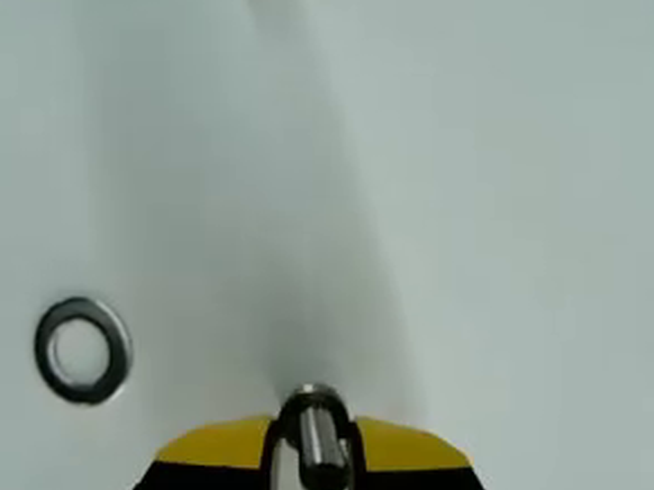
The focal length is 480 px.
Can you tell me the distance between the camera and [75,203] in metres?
0.143

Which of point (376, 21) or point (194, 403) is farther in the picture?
point (376, 21)

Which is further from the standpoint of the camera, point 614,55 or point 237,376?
point 614,55

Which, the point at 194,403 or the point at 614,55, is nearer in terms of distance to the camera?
the point at 194,403

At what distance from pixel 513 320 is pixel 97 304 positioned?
0.446 ft

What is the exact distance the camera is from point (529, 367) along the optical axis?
0.149 m

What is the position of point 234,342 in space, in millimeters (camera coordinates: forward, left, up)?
(143, 28, -30)

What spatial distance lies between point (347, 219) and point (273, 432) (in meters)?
0.073

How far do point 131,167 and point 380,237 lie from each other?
0.084m

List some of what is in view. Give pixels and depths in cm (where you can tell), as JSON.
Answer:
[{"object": "nearby washer", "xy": [84, 347], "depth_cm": 13.8}, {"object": "small bolt", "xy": [318, 441]}]

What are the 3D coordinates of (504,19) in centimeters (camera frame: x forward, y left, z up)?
(16.5, -7.2, 8.8)

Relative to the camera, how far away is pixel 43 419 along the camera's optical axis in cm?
13.4

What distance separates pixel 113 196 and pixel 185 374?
6.2 cm

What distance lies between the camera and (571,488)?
14.5cm

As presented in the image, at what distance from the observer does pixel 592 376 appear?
5.93 inches

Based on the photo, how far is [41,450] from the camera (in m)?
0.132

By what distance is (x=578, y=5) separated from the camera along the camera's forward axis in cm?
17.0

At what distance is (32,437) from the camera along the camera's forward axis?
133mm
